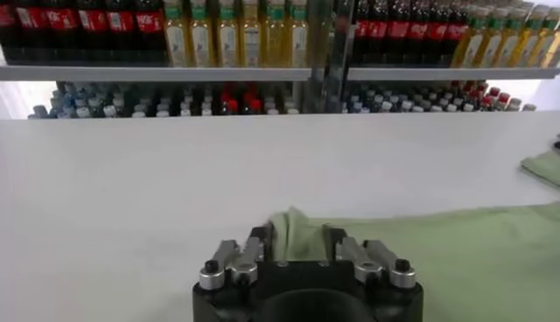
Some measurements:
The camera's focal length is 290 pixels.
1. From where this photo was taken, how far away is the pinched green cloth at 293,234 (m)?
about 0.249 m
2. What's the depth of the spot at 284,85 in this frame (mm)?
about 1190 mm
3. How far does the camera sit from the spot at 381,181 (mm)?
about 307 mm
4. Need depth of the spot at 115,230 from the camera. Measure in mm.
about 228 mm
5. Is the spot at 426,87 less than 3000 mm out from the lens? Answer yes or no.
yes
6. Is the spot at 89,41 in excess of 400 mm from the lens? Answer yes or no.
yes
